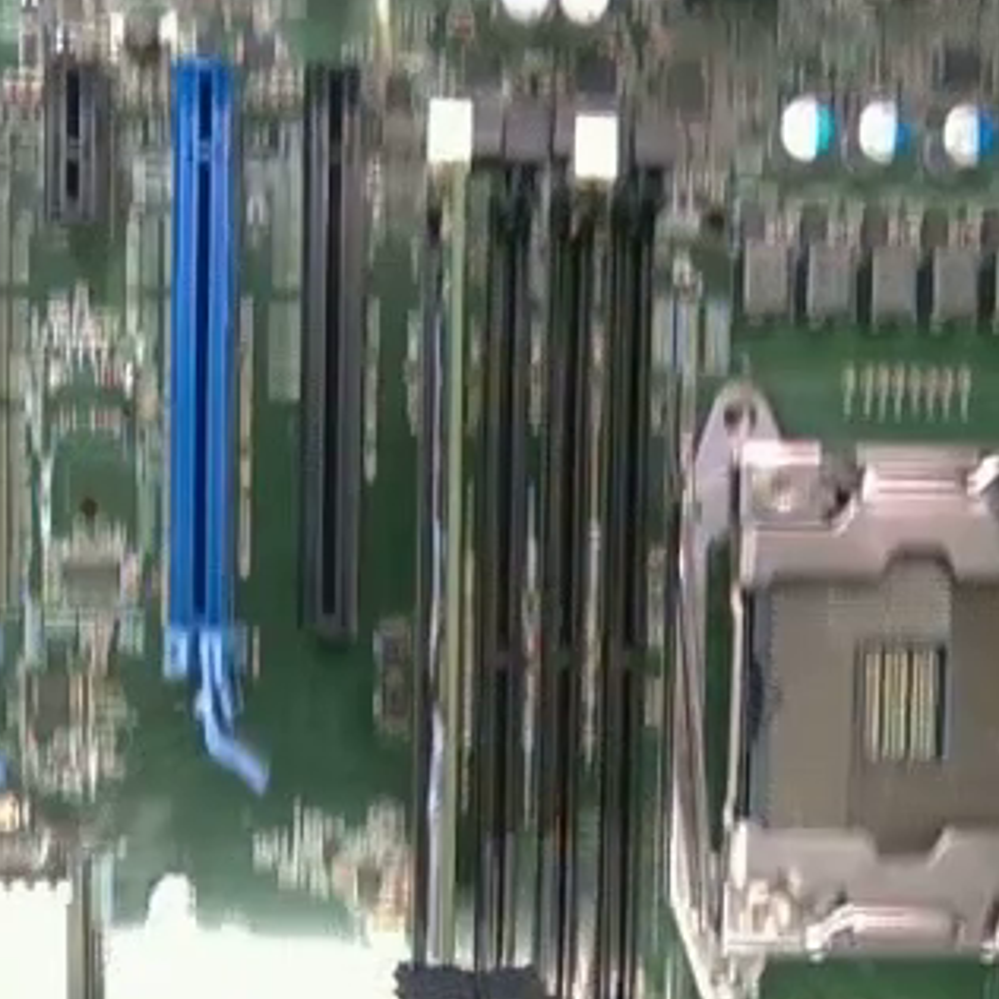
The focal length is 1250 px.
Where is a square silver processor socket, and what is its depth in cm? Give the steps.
Pixel: (905, 753)
Edge pixels: (910, 447), (910, 956)
Apparent span = 956 - 447 = 509 px
Physical span ≈ 8.5 cm
Depth = focal length × physical span / apparent span = 1250 × 8.5 / 509 = 20.9 cm
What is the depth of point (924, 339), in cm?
20.8
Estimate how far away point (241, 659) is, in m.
0.206
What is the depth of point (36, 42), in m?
0.202
